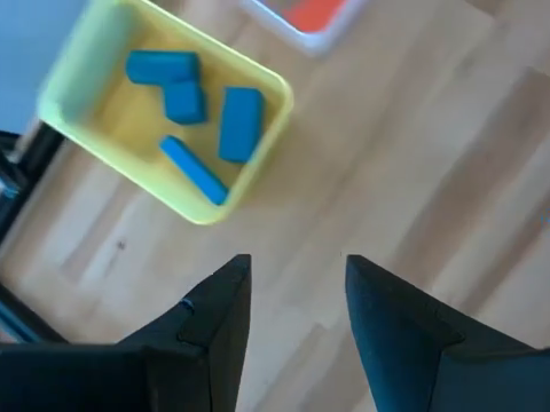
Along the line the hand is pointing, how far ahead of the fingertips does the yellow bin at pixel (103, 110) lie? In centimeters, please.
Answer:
About 27.1cm.
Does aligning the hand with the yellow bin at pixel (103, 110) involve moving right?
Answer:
No.
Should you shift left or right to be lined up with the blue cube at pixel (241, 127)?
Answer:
Left.
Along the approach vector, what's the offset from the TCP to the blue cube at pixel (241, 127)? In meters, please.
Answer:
About 0.212m.
